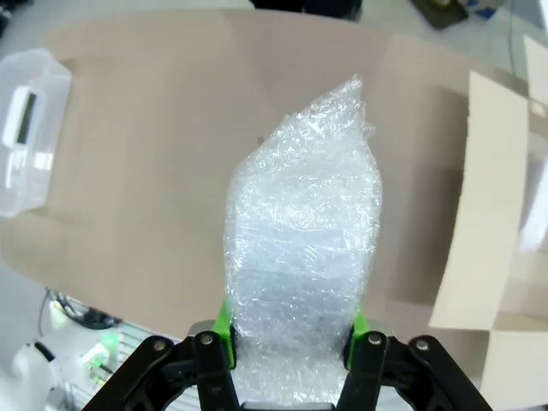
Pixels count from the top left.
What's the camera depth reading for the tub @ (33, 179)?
approximately 46.0 centimeters
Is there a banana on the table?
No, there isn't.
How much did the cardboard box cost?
Can't tell from the photo.
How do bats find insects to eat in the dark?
Many bats make high-pitched sounds and listen for the echoes that bounce back.
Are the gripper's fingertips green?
Yes, they are.
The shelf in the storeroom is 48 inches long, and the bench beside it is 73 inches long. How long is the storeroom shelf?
48 inches
